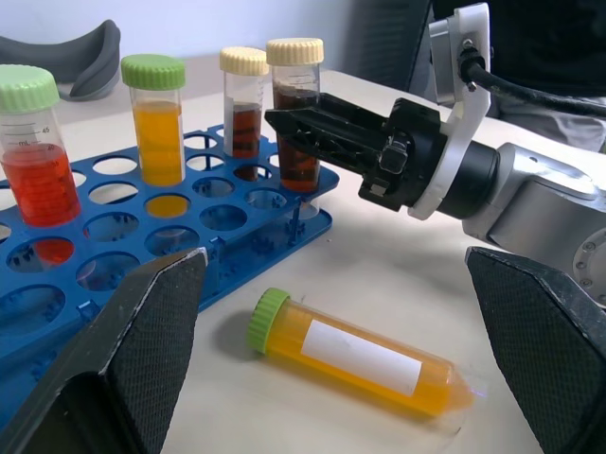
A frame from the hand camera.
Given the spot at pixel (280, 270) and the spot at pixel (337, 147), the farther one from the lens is the spot at pixel (280, 270).
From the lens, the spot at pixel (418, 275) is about 0.269 meters away.
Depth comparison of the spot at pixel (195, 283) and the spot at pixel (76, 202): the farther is the spot at pixel (76, 202).
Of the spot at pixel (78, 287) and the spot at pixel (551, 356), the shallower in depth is the spot at pixel (551, 356).
